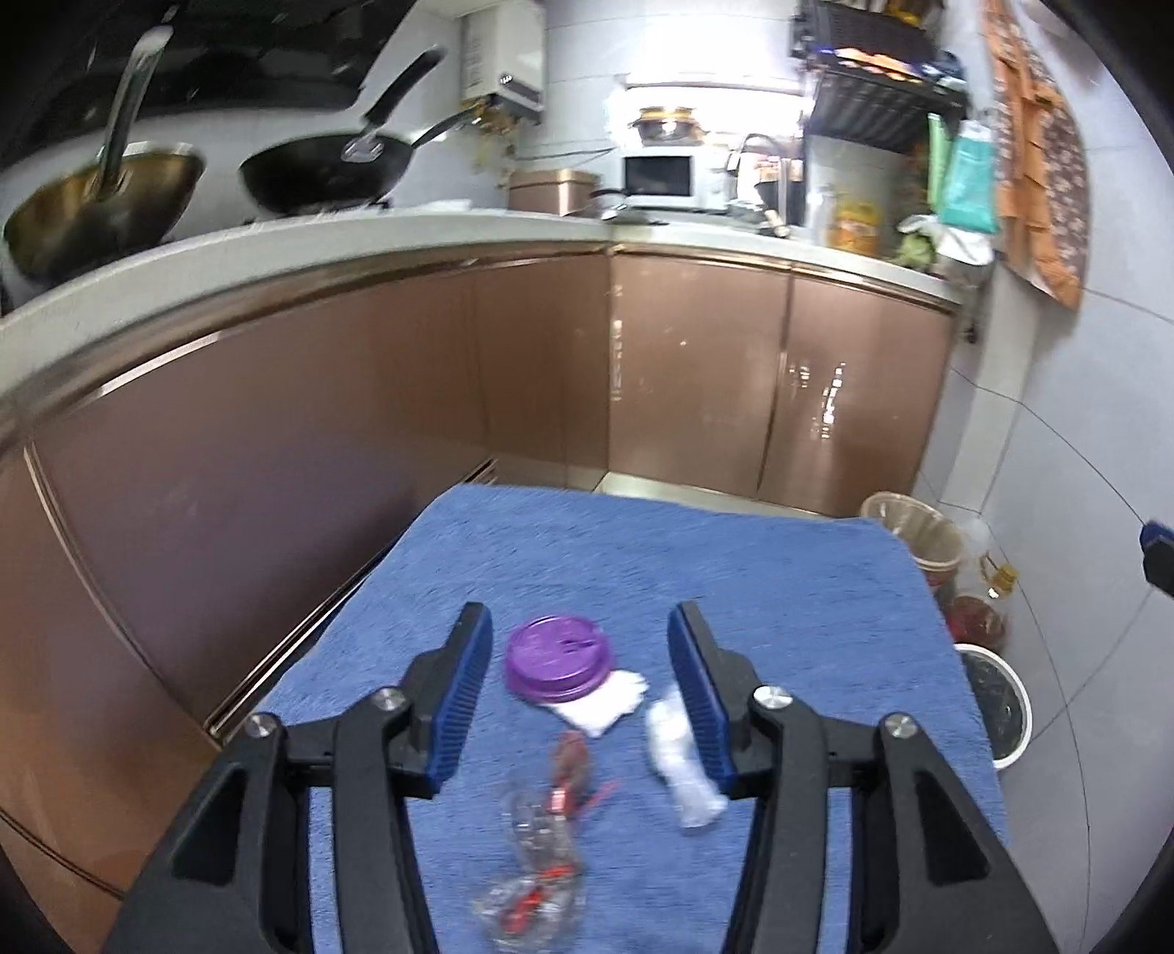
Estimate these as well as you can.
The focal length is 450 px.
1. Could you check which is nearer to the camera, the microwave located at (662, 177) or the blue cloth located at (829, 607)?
The blue cloth, I think.
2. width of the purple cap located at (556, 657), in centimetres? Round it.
Something like 8 cm.
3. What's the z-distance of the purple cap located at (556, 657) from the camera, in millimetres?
Around 312 mm.
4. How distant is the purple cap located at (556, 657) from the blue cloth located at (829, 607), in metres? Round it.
approx 0.26 m
